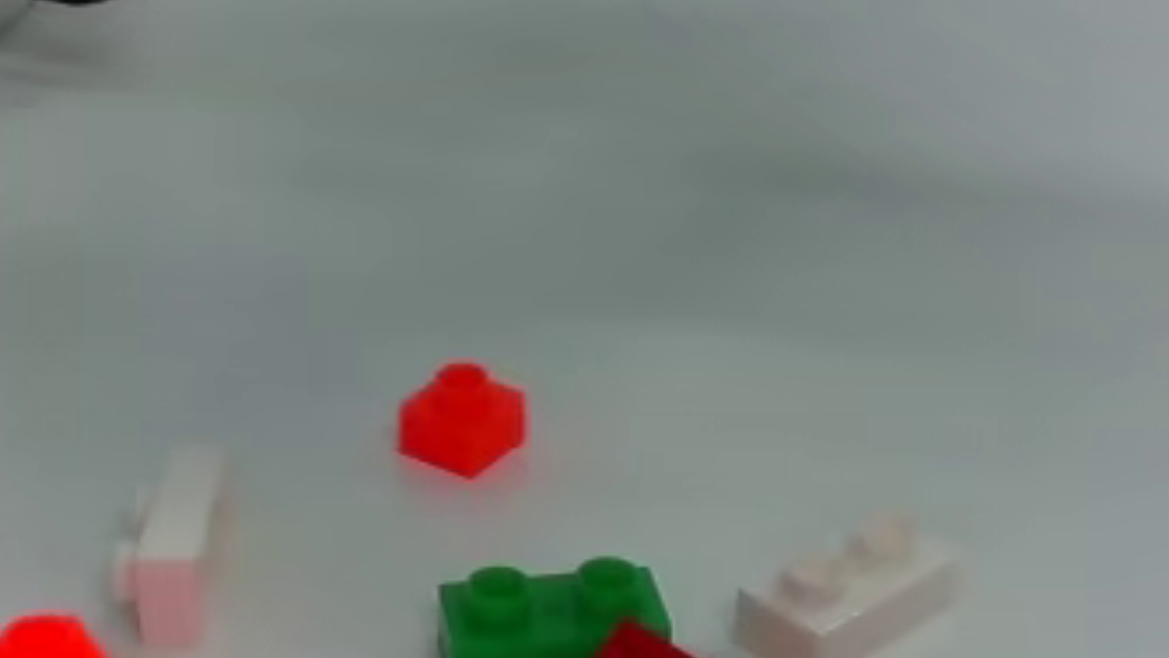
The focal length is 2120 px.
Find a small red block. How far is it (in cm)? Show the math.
Location: (463, 418)
Edge pixels: (400, 421), (523, 421)
Span in the image = 523 - 400 = 123 px
Real span ~ 2.1 cm
Depth = focal length * real span / span in the image = 2120 * 2.1 / 123 = 36.2 cm
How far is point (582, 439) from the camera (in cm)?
36.5
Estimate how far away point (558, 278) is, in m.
0.417
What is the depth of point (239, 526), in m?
0.343
